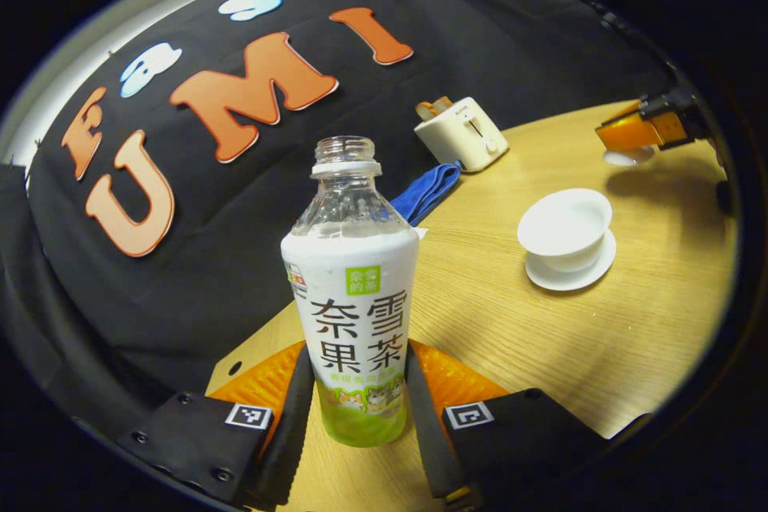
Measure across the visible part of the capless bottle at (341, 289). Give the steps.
Actual size ≈ 5.1 cm
Edge pixels: (291, 287), (411, 294)
Size in the image = √((411 - 291)² + (294 - 287)²) = 120 px
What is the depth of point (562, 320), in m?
0.147
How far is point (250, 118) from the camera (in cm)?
54.1
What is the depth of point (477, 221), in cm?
38.7
